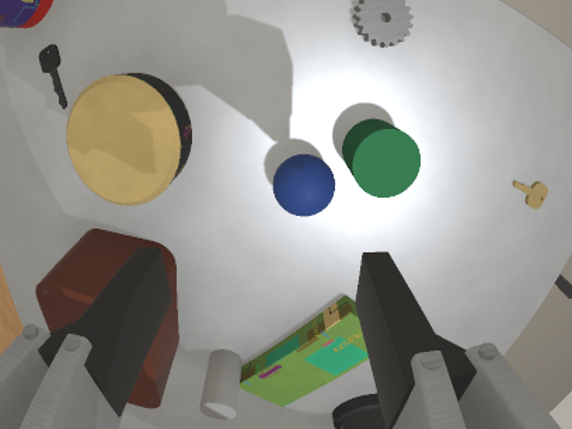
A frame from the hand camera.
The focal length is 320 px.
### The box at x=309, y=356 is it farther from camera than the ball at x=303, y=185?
yes

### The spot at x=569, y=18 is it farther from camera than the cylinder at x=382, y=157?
yes

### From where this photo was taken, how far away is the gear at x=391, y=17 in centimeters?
around 15.9 centimetres

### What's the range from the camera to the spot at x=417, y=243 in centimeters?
around 24.4 centimetres

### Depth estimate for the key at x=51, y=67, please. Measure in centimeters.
around 17.3 centimetres

